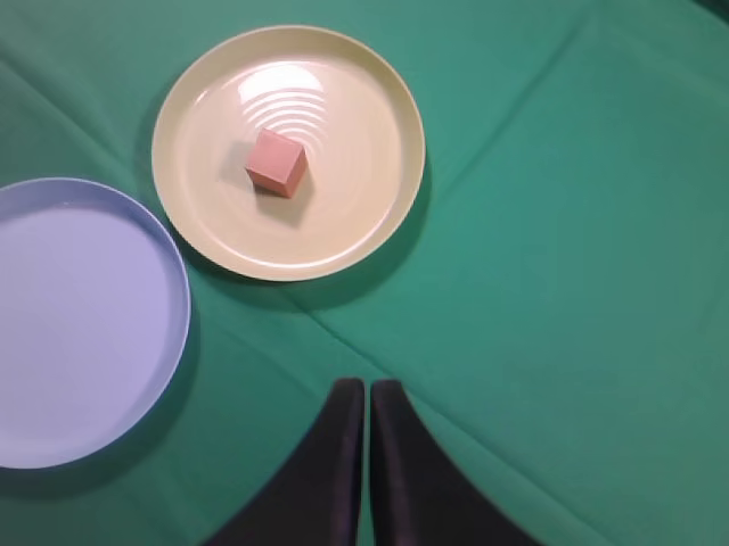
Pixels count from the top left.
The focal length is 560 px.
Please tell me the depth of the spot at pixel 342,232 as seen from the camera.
0.406 meters
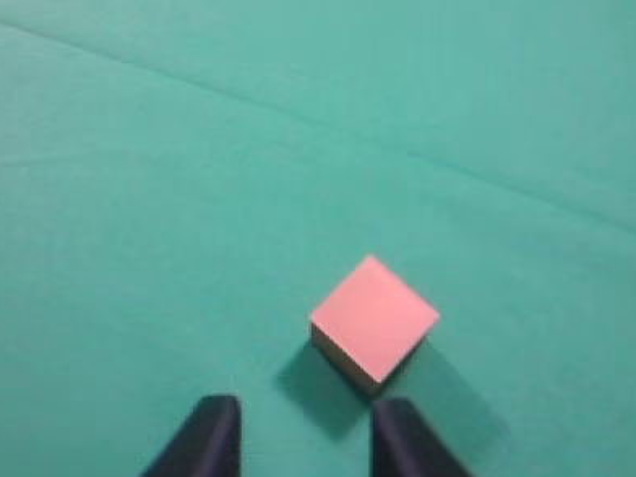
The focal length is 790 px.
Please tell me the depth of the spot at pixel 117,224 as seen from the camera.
0.308 meters
